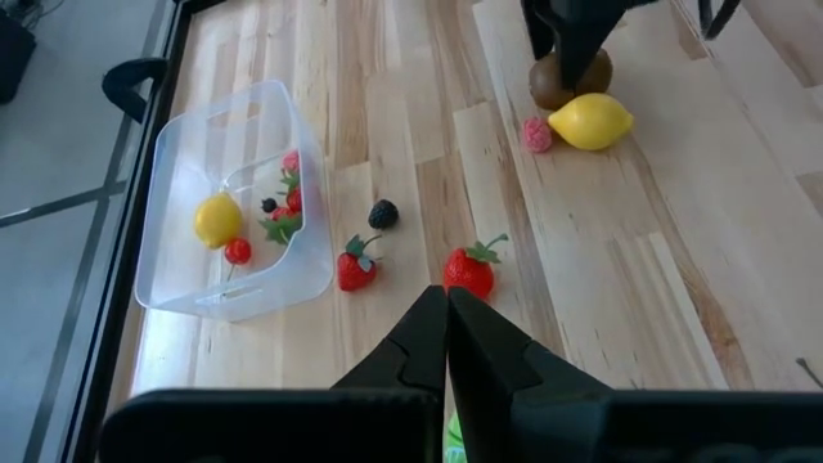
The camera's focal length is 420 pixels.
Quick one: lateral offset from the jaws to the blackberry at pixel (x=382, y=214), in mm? Around 38 millimeters to the left.
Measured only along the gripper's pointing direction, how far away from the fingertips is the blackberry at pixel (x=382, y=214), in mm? It's 238 millimeters.
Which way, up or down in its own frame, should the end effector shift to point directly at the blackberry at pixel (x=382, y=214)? Go down.
